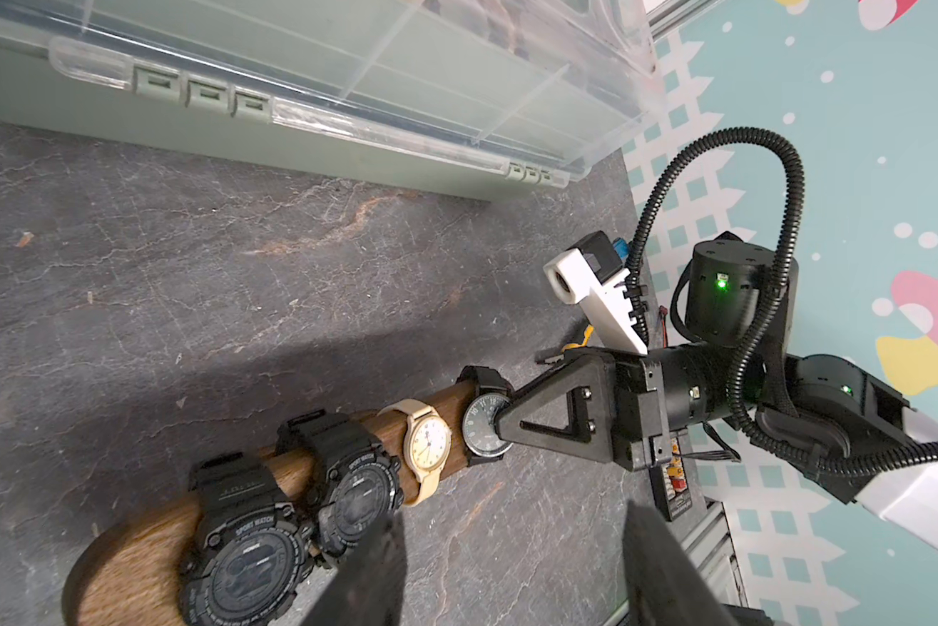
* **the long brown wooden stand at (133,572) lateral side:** left
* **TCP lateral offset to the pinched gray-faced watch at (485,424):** left: 1.9cm
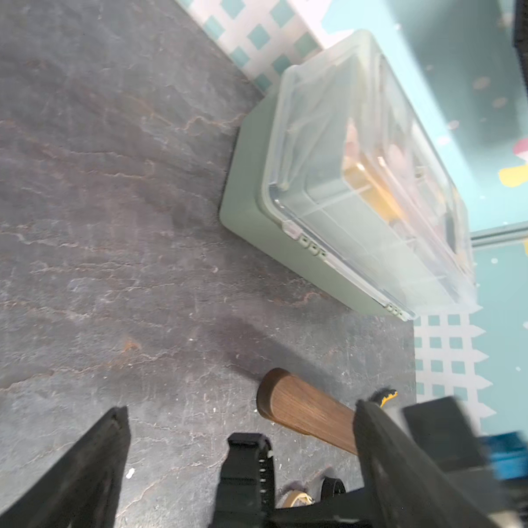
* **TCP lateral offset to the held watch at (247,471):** right: 0.4cm
